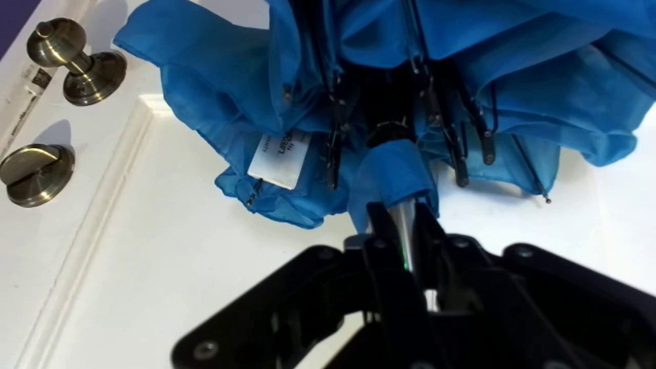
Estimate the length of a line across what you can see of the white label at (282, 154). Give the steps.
Real size: about 2.5 cm
Opposite edges: (258, 146), (303, 162)
Apparent size = sqrt((303 - 258)^2 + (162 - 146)^2) = 48 px
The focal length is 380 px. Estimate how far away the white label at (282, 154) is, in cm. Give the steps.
Distance from the camera = focal length * real size / apparent size = 380 * 2.5 / 48 = 19.8 cm
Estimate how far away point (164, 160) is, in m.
0.339
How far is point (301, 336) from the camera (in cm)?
10.9
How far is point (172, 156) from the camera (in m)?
0.339
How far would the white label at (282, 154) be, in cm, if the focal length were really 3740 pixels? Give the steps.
Distance from the camera = focal length * real size / apparent size = 3740 * 2.5 / 48 = 194.8 cm
